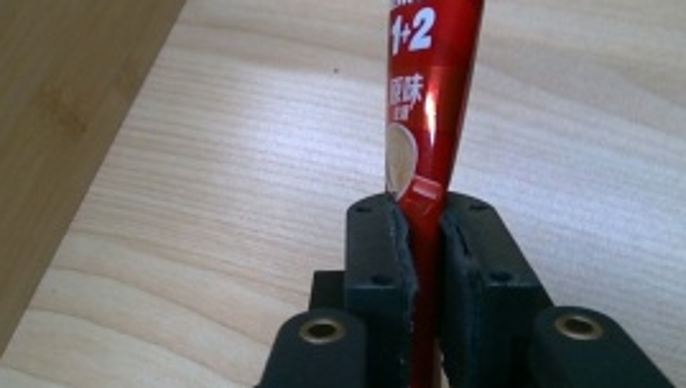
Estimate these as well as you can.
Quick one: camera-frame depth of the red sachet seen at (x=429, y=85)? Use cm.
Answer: The camera is 8.8 cm from the red sachet seen at (x=429, y=85).
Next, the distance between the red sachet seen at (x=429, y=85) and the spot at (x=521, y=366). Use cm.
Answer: Estimated: 4.4 cm.
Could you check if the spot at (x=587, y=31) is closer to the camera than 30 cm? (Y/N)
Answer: Y.
